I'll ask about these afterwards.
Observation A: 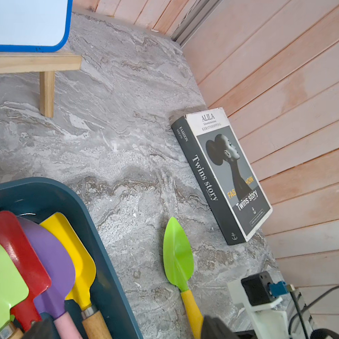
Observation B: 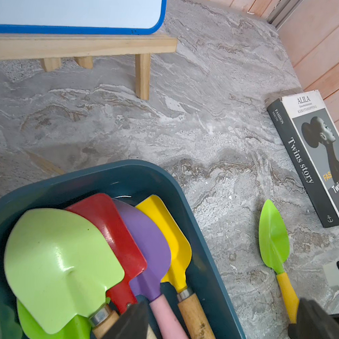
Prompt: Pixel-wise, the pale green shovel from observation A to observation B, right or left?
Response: right

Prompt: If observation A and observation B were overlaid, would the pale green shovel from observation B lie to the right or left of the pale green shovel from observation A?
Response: right

